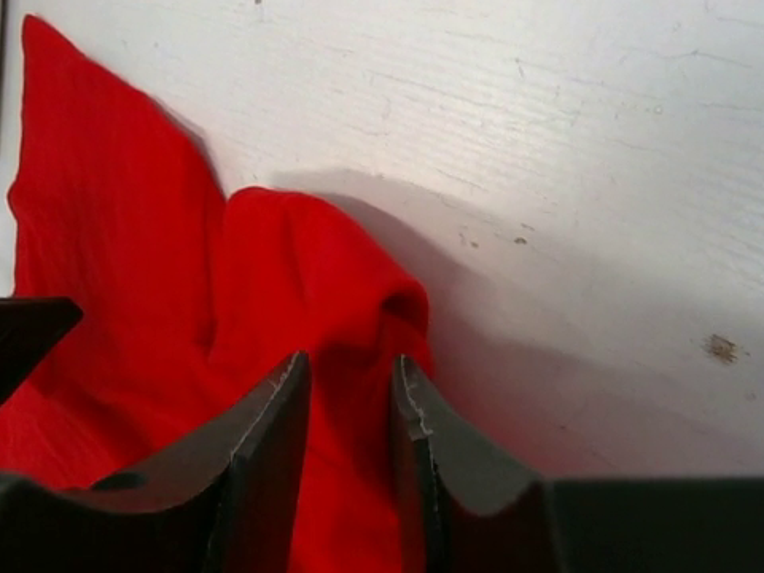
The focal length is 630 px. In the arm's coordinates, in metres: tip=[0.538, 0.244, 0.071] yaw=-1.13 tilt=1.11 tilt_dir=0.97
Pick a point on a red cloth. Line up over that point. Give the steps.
Red cloth: pixel (196, 288)
Spot straight below the gripper: (463, 356)
Error right in the image ~ -0.136 m
Error up in the image ~ 0.020 m
Image right, in the arm's axes = (cos(yaw), sin(yaw)) = (cos(-1.13), sin(-1.13)) = (0.427, -0.904)
Image up, in the arm's axes = (-sin(yaw), cos(yaw)) = (0.904, 0.427)
Move = error right * image right + error up * image up = -0.136 * (0.427, -0.904) + 0.020 * (0.904, 0.427) = (-0.040, 0.131) m
Goal = tip + move = (0.538, 0.244) + (-0.040, 0.131) = (0.498, 0.375) m
Distance to move = sqrt((-0.040)**2 + 0.131**2) = 0.137 m
Lined up before the move (within 0.02 m)? 0.137 >= 0.02, so no
